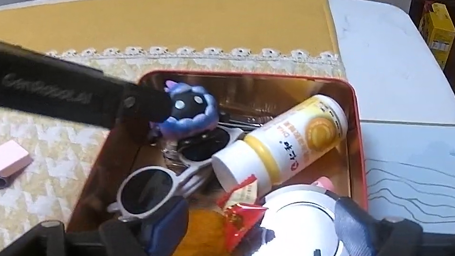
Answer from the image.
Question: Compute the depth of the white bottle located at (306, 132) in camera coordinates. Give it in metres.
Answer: Close to 0.257 m.

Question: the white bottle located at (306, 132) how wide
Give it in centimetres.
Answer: Somewhere near 4.1 cm.

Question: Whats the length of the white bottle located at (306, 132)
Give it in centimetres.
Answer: I make the white bottle located at (306, 132) about 10.9 cm.

